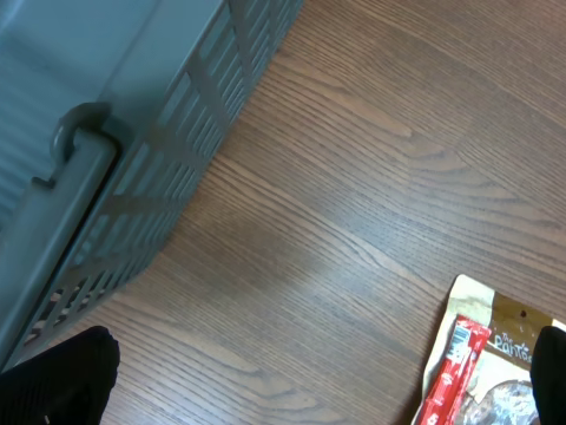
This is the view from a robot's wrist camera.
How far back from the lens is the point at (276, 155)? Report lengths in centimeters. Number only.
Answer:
38.8
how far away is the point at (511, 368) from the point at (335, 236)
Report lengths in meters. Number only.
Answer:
0.214
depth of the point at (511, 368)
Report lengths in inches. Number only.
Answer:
13.8
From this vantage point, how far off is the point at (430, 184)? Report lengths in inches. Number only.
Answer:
15.1
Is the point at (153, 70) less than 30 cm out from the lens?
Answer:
yep
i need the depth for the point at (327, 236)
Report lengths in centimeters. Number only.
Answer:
38.5
